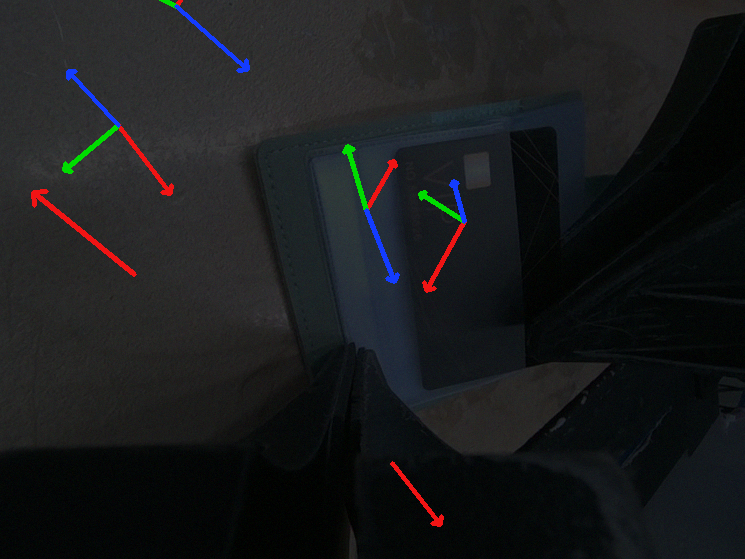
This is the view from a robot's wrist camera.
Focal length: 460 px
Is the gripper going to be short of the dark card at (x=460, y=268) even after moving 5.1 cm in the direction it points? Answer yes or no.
no

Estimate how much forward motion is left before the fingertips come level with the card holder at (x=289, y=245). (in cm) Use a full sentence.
For the fingertips to be even with the card holder at (x=289, y=245), the arm must advance 1.6 cm.

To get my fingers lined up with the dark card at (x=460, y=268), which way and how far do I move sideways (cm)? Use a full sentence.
The TCP must translate sideways to align with the dark card at (x=460, y=268), by 3.5 cm to the right.

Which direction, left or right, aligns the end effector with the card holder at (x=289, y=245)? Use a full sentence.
To line up with the card holder at (x=289, y=245), the gripper must shift left.

